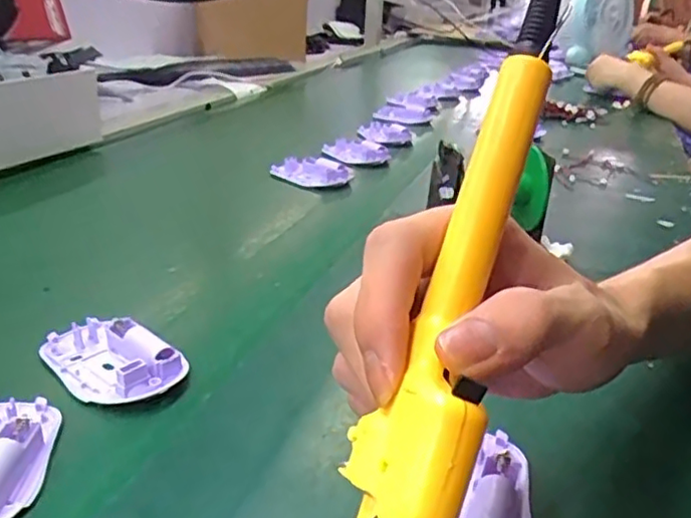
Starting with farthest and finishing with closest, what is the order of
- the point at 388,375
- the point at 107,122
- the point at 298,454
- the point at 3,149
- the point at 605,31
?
the point at 605,31 > the point at 107,122 > the point at 3,149 > the point at 298,454 > the point at 388,375

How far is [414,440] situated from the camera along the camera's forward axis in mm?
170

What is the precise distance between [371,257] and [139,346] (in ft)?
0.753

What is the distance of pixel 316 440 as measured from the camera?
1.055 feet

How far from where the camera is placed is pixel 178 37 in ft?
3.758

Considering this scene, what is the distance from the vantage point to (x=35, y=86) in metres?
0.639

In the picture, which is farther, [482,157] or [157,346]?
[157,346]

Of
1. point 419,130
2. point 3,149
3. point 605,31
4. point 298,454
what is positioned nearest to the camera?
point 298,454

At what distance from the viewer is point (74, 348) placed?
15.16 inches

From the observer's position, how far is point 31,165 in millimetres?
675

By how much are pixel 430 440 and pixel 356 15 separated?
1998 mm

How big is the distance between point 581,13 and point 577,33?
4.4 cm

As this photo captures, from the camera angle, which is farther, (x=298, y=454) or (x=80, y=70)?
(x=80, y=70)

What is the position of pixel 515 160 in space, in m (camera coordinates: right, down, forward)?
(0.052, -0.030, 0.199)

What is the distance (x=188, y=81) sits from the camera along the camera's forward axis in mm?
1073

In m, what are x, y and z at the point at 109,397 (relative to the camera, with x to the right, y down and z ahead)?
(-0.125, 0.073, 0.346)

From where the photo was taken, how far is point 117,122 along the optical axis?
87.0 cm

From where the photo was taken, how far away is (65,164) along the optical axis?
70.5cm

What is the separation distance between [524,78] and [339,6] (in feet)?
6.012

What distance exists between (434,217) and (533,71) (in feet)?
0.179

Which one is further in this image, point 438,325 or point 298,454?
point 298,454

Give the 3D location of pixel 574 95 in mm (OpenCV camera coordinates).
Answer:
(478, -340, 1367)

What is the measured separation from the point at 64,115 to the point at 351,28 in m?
1.408
